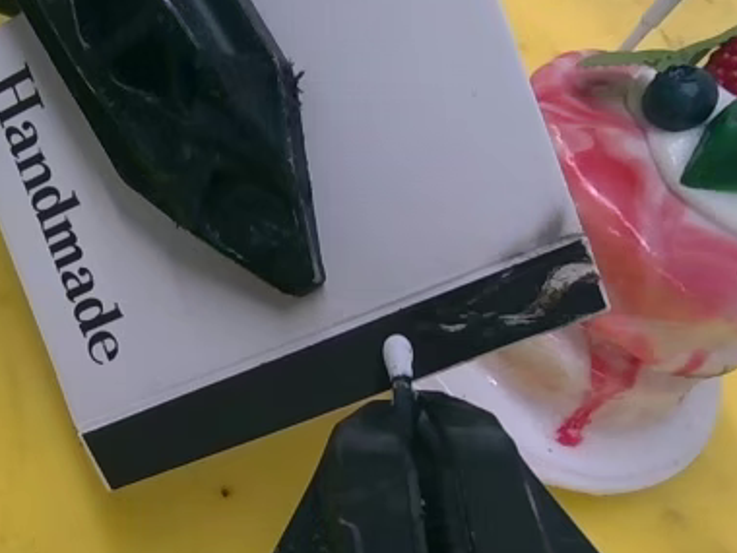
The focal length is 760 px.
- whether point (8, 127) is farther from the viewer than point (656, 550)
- No.
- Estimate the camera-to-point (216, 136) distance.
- 4.1 inches.
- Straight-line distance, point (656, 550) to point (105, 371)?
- 6.0 inches.
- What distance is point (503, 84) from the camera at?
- 4.1 inches.
